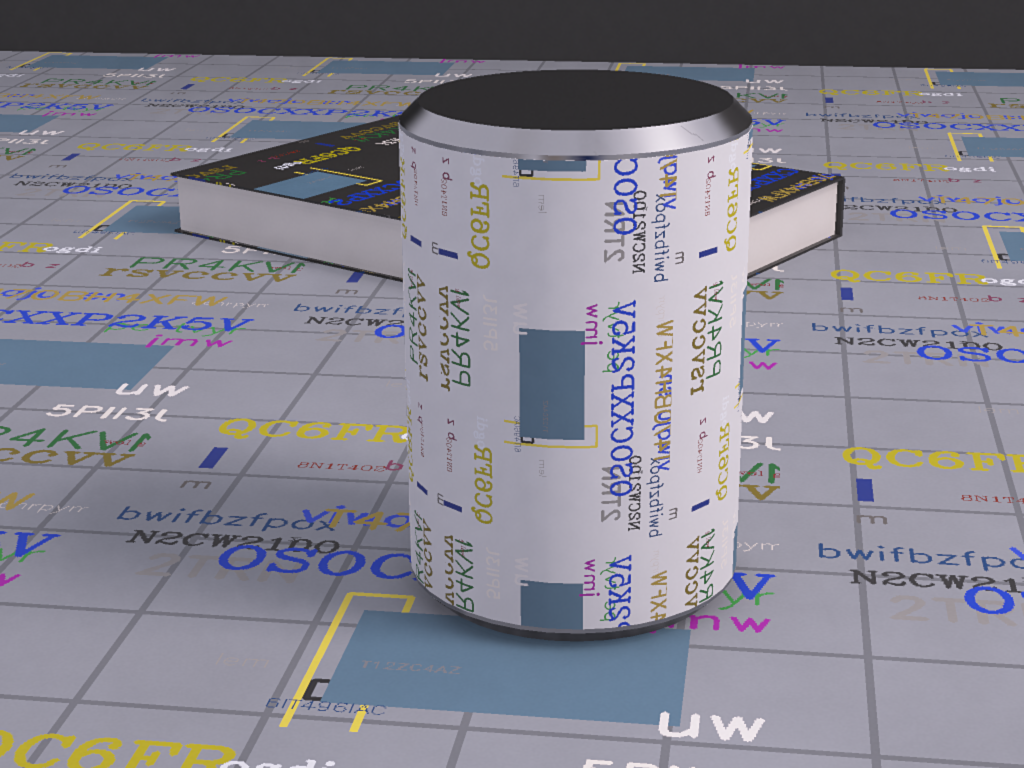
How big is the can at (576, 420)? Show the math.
Real size ~ 12.6 cm
Edges: (576, 69), (576, 640)
Apparent size = 640 - 69 = 571 px
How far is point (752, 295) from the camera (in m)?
0.623
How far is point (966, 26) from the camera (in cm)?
101.7
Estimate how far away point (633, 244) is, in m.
0.357
